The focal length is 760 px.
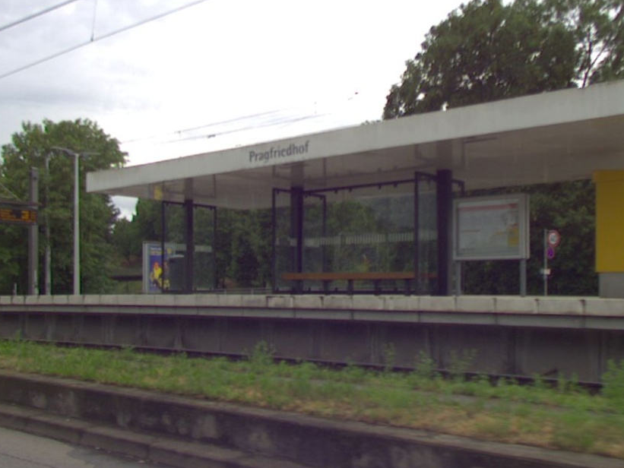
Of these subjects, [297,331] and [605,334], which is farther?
[297,331]

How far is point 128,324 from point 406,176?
6672 mm

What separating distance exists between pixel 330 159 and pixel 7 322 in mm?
10966

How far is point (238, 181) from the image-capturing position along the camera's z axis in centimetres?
1542

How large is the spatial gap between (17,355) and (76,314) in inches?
302

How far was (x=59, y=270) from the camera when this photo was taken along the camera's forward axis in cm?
5501

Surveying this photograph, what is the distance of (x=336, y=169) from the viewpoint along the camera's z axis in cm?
1390

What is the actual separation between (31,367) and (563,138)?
8.05 m

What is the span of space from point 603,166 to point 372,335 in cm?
530

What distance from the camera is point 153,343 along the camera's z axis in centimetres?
1569

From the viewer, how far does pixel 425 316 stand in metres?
11.0

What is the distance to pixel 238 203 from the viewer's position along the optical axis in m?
19.2

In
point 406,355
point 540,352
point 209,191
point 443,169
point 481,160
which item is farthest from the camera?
point 209,191

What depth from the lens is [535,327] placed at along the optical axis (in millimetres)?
10518

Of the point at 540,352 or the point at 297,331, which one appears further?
the point at 297,331

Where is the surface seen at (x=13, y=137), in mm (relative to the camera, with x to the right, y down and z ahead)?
(-22858, -7207, 57912)

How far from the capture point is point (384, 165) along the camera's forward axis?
13.6m

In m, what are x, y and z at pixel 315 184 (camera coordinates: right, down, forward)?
(0.08, -1.00, 16.08)

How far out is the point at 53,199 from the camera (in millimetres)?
53767

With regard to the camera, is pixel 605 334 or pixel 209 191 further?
pixel 209 191

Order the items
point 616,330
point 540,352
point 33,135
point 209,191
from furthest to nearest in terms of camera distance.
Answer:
point 33,135
point 209,191
point 540,352
point 616,330

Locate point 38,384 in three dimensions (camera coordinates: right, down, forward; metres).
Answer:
(-2.95, 1.57, 8.04)

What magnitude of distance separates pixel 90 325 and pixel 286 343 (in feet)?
19.3
